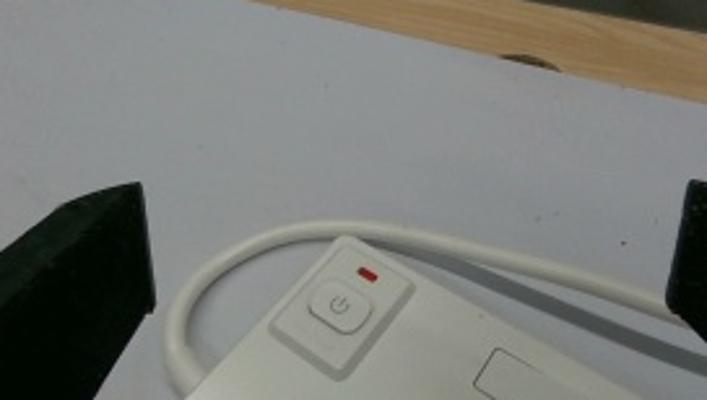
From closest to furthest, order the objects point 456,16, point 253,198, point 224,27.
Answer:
point 253,198 < point 224,27 < point 456,16

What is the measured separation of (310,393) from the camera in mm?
156

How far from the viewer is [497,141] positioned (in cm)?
25.1

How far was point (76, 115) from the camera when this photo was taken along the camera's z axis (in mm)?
288

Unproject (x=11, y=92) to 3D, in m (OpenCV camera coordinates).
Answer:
(-0.187, -0.059, 0.308)

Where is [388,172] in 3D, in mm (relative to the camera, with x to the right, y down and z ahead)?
(15, -12, 243)

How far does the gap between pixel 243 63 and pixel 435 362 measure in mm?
208

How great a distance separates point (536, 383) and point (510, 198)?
9.2 cm

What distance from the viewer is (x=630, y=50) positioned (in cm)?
32.2

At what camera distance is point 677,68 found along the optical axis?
0.308 m

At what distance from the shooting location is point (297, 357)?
0.534ft

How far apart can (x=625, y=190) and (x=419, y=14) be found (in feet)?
0.643

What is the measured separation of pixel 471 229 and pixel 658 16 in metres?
1.510

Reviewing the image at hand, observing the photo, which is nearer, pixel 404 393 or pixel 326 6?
pixel 404 393

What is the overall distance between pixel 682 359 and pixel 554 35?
22.2cm

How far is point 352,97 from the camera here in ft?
0.918

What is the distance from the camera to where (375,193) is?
0.235 metres

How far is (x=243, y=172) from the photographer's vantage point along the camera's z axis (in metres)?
0.250

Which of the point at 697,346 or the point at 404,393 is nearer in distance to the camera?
the point at 404,393

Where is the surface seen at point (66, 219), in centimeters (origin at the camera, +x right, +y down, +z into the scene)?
(-4.1, 0.3, 8.1)

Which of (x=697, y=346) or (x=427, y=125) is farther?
(x=427, y=125)

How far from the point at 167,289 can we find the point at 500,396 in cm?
12.5

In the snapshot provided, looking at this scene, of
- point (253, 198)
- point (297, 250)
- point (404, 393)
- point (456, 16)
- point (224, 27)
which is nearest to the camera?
point (404, 393)
